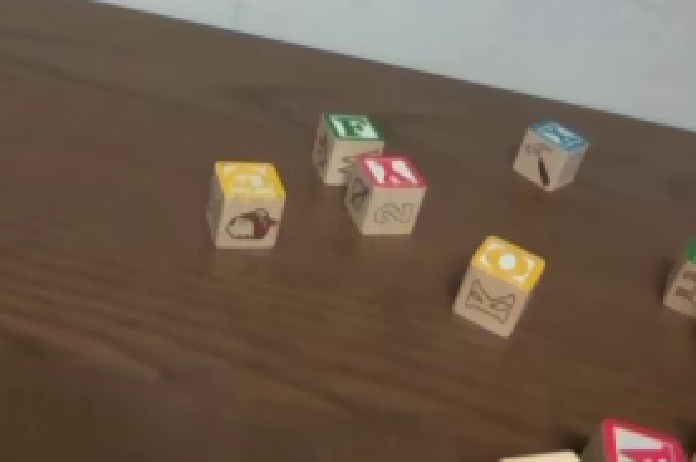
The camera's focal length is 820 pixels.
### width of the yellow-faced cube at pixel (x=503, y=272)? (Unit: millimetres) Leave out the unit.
28

